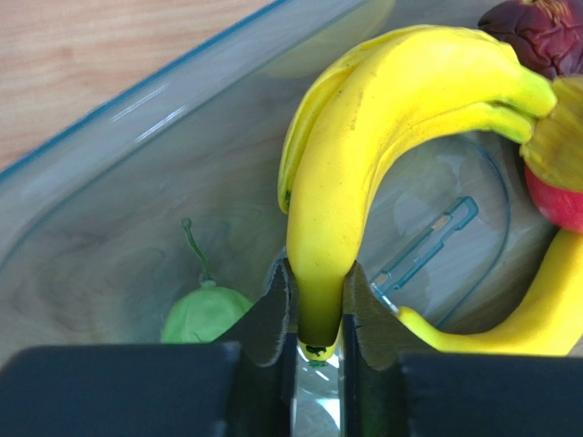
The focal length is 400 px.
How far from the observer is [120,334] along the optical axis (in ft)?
0.60

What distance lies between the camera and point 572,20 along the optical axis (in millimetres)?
185

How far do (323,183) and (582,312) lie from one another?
0.18m

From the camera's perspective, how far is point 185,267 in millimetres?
190

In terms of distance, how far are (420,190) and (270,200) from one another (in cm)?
8.9

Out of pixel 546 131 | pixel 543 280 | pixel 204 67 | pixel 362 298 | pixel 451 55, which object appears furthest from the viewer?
pixel 543 280

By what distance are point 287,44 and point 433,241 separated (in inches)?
5.37

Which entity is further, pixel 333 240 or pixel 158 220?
pixel 158 220

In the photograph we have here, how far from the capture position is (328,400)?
20.7 centimetres

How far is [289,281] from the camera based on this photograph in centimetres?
11.8

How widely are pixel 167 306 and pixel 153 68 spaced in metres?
0.11

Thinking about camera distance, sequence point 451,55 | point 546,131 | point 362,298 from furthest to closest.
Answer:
point 546,131 > point 451,55 > point 362,298

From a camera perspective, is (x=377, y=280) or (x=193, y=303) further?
(x=377, y=280)

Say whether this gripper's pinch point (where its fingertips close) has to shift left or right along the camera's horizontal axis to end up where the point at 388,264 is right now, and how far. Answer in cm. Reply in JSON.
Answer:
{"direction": "right", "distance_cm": 4.2}

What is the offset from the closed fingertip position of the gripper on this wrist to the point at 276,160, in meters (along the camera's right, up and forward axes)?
(-0.020, 0.050, 0.056)

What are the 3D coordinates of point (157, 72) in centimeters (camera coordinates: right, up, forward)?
(-6.2, 6.8, 19.0)

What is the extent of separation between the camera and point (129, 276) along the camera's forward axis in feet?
0.60

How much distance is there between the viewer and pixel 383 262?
0.706ft

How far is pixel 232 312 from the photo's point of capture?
15.5cm

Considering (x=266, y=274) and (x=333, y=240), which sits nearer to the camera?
(x=333, y=240)

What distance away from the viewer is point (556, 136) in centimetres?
17.1

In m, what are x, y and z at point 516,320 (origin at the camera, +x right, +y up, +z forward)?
(0.126, -0.057, 0.209)

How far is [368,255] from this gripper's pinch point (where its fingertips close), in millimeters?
72

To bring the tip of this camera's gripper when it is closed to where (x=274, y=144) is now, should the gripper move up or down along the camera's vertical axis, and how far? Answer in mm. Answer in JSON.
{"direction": "up", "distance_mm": 58}

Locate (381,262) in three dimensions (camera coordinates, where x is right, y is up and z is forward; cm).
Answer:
(5.0, -2.4, 21.5)

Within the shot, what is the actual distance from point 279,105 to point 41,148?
108mm

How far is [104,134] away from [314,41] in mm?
116
